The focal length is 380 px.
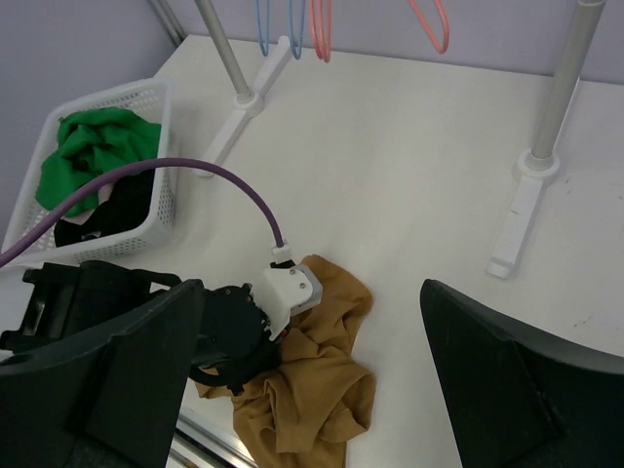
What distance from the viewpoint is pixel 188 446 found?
19.12 inches

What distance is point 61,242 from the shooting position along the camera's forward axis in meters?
0.64

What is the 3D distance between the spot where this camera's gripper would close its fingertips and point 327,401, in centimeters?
33.8

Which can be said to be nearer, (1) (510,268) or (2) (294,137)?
(1) (510,268)

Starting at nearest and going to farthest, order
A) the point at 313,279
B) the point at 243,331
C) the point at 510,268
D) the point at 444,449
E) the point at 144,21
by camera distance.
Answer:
the point at 243,331 → the point at 313,279 → the point at 444,449 → the point at 510,268 → the point at 144,21

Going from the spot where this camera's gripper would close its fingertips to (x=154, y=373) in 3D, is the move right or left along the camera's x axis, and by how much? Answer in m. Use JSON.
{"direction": "left", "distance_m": 0.042}

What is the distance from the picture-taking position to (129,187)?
2.034 feet

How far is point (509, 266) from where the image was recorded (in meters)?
0.48

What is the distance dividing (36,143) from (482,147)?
84.0cm

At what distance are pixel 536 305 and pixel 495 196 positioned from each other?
0.546 ft

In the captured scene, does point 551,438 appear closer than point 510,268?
Yes

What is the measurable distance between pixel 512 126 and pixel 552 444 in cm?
63.6

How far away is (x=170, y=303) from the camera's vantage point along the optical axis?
115 millimetres

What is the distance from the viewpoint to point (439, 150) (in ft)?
2.01

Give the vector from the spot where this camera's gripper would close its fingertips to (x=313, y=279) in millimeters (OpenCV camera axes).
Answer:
(-1, 22, 237)

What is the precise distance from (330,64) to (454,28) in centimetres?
24.4

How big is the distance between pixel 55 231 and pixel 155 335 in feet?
2.22

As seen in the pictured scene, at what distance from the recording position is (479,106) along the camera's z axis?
25.01 inches

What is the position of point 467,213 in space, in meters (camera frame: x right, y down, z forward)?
(0.219, -0.036, 0.550)

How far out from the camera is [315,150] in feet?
2.20

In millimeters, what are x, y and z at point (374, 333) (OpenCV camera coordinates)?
(77, 125, 499)

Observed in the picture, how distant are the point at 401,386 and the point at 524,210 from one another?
28.6 centimetres

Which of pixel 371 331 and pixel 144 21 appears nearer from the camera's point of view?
pixel 371 331

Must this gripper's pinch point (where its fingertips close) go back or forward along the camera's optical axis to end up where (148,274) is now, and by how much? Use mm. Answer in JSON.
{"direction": "forward", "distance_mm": 186}

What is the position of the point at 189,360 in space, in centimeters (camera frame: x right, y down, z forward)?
(-4.4, 4.3, 13.2)

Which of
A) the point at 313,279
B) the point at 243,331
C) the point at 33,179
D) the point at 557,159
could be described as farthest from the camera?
the point at 33,179

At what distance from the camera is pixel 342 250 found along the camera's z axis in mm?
567
